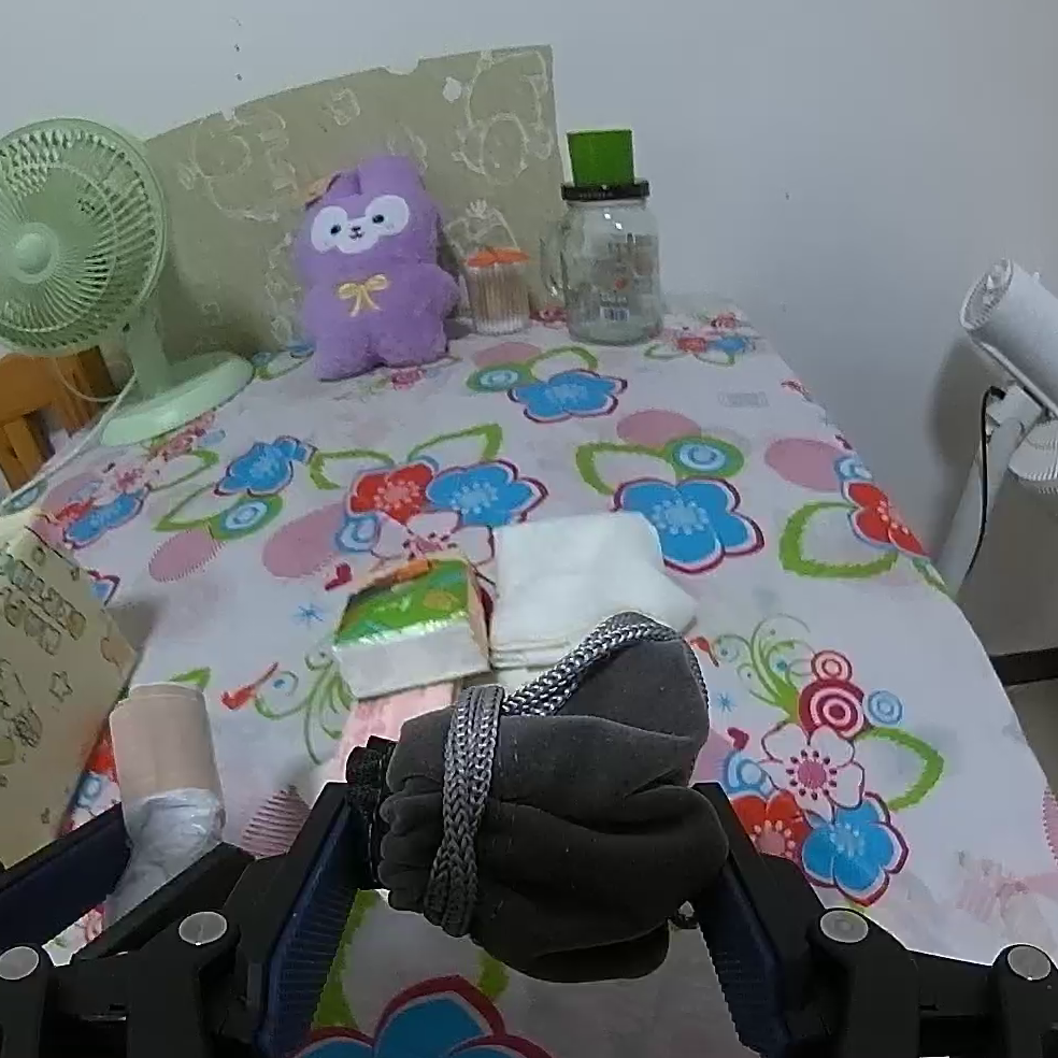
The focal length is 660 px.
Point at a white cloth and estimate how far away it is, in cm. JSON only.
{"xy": [566, 574], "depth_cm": 26.4}
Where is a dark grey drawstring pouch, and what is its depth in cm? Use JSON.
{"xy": [541, 821], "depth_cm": 9.4}
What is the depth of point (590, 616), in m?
0.242
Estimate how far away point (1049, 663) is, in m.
1.015
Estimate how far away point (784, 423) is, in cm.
39.6
